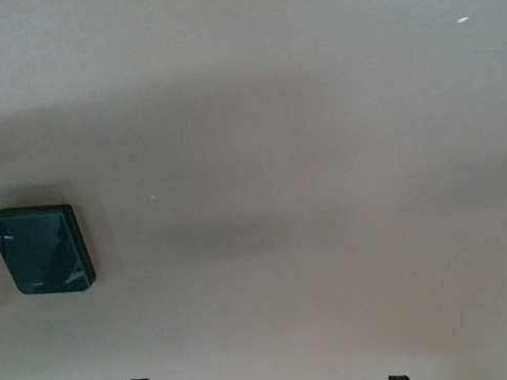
Would a ruler show the phone as wider than 1.3 in? True or false?

true

Give the depth of the phone relative to the camera.

roughly 14.0 in

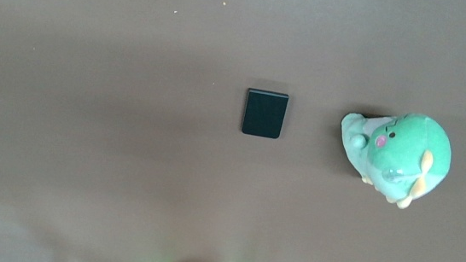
Would a ruler show the soft green plush dinosaur as wider than 11 in? True or false?

false

Give the depth of the phone relative to the camera.

roughly 23.7 in

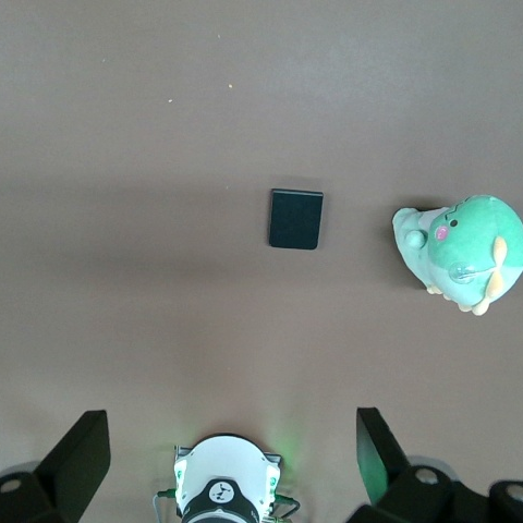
Would a ruler show the small black phone as wider than 2 in? True or false?

true

Give the depth of the small black phone relative to the camera.

roughly 23.8 in

